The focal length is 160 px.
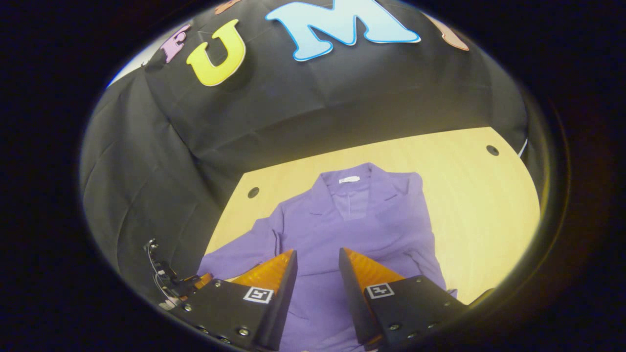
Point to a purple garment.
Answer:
(362,220)

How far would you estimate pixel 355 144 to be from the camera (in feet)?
1.780

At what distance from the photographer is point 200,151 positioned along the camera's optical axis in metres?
0.667

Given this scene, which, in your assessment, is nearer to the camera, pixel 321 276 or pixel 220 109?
pixel 321 276

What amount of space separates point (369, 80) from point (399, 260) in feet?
1.631

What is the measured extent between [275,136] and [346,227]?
0.453 metres

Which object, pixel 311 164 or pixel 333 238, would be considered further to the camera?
pixel 311 164

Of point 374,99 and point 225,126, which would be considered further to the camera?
point 225,126

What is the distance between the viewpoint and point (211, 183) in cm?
77.3

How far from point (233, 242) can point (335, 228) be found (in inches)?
12.38

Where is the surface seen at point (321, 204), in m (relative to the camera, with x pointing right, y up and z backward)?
(0.019, -0.070, -0.391)

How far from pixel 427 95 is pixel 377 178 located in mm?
351

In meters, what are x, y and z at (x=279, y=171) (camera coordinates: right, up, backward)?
(-0.137, 0.040, -0.623)

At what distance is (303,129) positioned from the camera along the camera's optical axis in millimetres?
526

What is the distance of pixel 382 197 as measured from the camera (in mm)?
326

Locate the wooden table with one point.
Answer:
(479, 195)

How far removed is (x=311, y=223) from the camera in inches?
14.27

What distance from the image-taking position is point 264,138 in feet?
1.902

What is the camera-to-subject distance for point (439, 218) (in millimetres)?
237

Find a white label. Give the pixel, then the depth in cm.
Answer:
(348,180), 42.1 cm
